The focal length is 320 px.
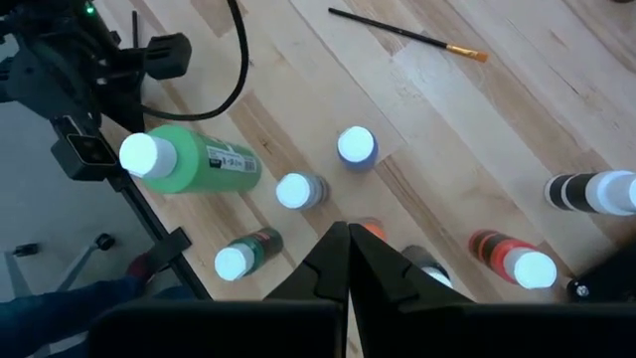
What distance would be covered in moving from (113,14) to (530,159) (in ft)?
1.650

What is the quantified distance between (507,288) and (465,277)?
1.57 inches

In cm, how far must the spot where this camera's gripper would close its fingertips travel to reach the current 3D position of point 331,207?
23.6

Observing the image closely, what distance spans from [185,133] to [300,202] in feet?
0.320

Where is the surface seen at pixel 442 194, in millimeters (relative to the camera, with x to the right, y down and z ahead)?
(126, 13, 327)

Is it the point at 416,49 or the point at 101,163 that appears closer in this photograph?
the point at 416,49

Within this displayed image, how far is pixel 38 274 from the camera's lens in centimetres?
138.1

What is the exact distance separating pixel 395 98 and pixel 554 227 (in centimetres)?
19.9

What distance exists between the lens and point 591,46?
12.11 inches

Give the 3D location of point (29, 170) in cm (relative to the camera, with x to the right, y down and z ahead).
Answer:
(-126.8, -4.7, 140.2)

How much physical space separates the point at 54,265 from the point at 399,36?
1.675m

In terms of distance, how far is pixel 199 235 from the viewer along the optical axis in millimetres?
370

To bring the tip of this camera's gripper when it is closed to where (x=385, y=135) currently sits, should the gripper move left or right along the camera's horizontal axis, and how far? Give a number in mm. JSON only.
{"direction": "right", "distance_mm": 59}

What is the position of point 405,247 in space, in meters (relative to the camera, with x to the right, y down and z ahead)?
(0.090, 0.068, 0.332)

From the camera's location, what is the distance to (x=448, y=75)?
0.329 metres

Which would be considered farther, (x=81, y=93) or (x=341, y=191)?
(x=341, y=191)

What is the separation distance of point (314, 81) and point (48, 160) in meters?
1.558

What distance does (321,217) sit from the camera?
1.138 feet

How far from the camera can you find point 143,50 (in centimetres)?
30.7

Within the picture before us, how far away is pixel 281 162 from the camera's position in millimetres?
356

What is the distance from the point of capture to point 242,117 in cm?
36.4

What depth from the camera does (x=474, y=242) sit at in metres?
0.307

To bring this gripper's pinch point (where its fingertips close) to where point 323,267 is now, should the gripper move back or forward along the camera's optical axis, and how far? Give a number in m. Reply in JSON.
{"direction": "back", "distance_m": 0.037}

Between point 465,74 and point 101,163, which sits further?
point 101,163

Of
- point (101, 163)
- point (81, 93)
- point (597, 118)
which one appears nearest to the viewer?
point (81, 93)

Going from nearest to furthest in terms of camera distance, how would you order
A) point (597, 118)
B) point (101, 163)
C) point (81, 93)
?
point (81, 93) → point (597, 118) → point (101, 163)

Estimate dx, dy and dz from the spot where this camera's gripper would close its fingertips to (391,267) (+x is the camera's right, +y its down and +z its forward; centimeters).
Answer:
(0.6, 0.1, -3.6)
